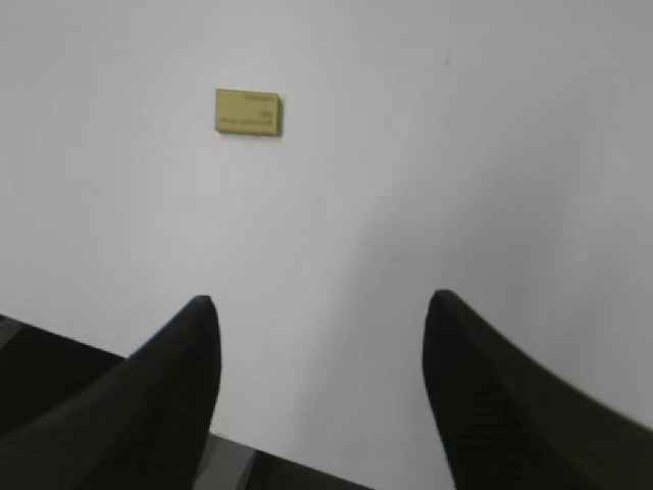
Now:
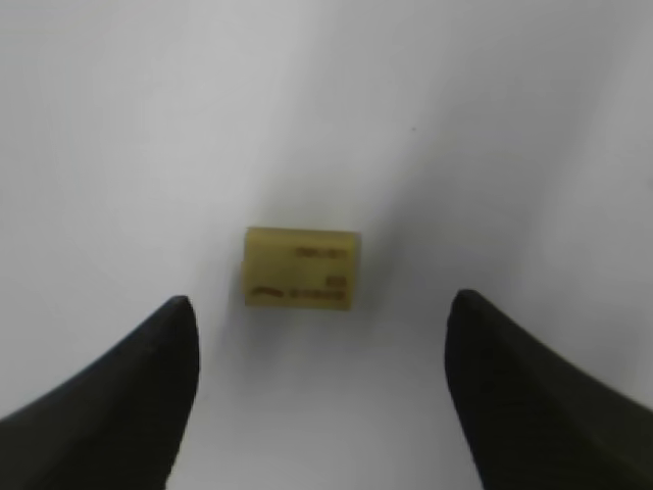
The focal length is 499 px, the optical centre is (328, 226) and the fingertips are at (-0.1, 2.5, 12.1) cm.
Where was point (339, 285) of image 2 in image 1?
[269, 116]
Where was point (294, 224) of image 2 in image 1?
[244, 90]
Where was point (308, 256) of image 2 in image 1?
[251, 99]
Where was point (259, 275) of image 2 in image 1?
[223, 110]
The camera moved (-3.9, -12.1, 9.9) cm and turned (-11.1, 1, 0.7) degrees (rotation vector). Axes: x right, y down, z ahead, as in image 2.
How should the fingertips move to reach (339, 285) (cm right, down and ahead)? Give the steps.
Same point in image 1: (269, 116)
Lens distortion: small
With the camera's turn undone = (269, 116) rotated by (11.1, -1, -0.7) degrees = (254, 9)
Shift in y = 9 − 285 = -276 px
Pixels from centre = 9 − 226 = -217 px
Depth = (focal length × move down − pixels from centre × move ahead) / shift = (499 × (-12.1) − (-217) × 9.9) / (-276) = (-6037.9 − (-2148.3)) / (-276) = -3889.6 / (-276) = 14.1 cm
Right of the camera = (x − centre x) × depth / focal length = (339 − 328) × 14.1 / 499 = 0.3 cm
Down from the camera = (y − centre y) × depth / focal length = (285 − 226) × 14.1 / 499 = 1.7 cm
From the fingertips = (right, down, depth) − fingertips = (0.3, 1.7, 14.1) − (-0.1, 2.5, 12.1) = (0.4, -0.8, 2.0) cm
Between the fingers? no
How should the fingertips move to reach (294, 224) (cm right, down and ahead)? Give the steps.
Same point in image 1: (244, 90)
Lens distortion: small
With the camera's turn undone = (244, 90) rotated by (11.1, -1, -0.7) degrees = (226, -21)
Shift in y = -21 − 224 = -245 px
Pixels from centre = -21 − 226 = -247 px
Depth = (focal length × move down − pixels from centre × move ahead) / shift = (499 × (-12.1) − (-247) × 9.9) / (-245) = (-6037.9 − (-2445.3)) / (-245) = -3592.6 / (-245) = 14.7 cm
Right of the camera = (x − centre x) × depth / focal length = (294 − 328) × 14.7 / 499 = -1.0 cm
Down from the camera = (y − centre y) × depth / focal length = (224 − 226) × 14.7 / 499 = -0.1 cm
From the fingertips = (right, down, depth) − fingertips = (-1.0, -0.1, 14.7) − (-0.1, 2.5, 12.1) = (-0.9, -2.6, 2.6) cm
Between the fingers? no
